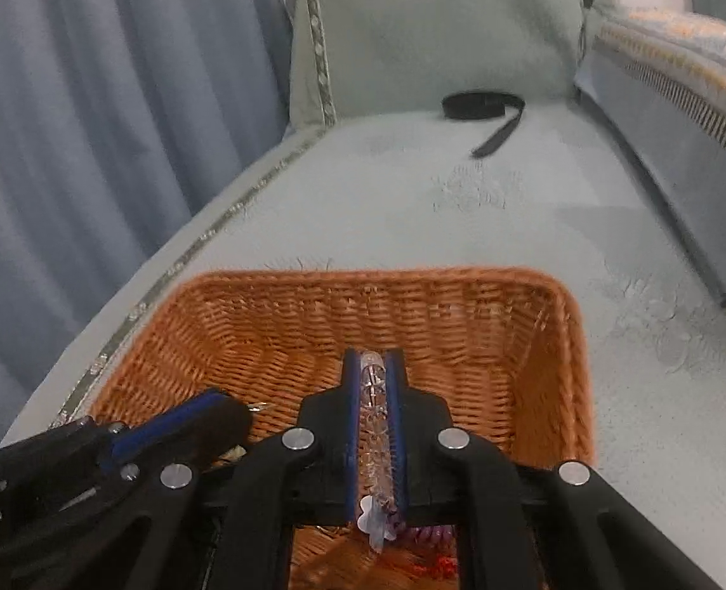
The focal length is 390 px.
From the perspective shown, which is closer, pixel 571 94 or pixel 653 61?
pixel 653 61

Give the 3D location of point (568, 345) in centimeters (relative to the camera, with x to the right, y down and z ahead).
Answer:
(10.1, 2.6, 17.4)

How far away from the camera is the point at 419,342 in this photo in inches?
10.04

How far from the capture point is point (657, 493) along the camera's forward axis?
0.512 feet

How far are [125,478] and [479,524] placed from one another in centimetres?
10.1

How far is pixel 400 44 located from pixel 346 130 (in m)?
0.265

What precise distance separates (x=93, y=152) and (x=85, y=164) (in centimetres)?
3.3

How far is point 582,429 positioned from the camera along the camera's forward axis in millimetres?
140

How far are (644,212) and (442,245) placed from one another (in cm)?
26.0

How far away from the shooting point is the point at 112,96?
1.706ft

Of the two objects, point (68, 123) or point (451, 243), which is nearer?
point (451, 243)

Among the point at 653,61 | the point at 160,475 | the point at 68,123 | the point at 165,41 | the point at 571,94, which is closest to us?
the point at 160,475

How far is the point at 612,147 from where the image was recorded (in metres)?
0.524

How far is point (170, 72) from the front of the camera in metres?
0.612

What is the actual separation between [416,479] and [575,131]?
0.729 metres

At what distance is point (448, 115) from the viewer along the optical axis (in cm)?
76.6

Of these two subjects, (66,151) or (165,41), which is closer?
(66,151)

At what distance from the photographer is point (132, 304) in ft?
1.443

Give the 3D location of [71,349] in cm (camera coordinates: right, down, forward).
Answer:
(-39.2, 8.0, 41.6)

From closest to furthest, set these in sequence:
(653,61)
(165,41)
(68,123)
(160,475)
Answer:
(160,475)
(653,61)
(68,123)
(165,41)

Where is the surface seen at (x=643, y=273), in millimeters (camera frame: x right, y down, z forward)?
(259, -16, 294)

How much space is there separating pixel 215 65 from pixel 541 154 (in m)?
0.744

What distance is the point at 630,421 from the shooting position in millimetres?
197
